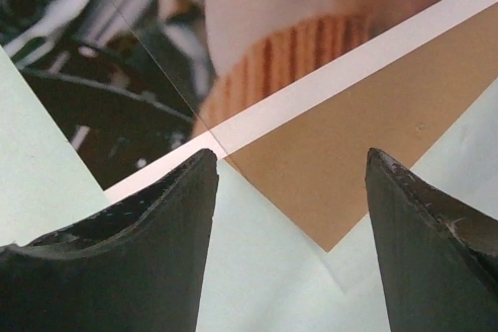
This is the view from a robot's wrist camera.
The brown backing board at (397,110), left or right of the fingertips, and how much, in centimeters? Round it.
6 cm to the right or so.

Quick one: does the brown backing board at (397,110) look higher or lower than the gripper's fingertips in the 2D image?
In the 2D image, the brown backing board at (397,110) appears higher than the gripper's fingertips.

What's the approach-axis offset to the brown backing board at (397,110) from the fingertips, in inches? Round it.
That'd be 3 in.

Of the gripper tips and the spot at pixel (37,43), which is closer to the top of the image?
The spot at pixel (37,43) is nearer the top of the image than the gripper tips.

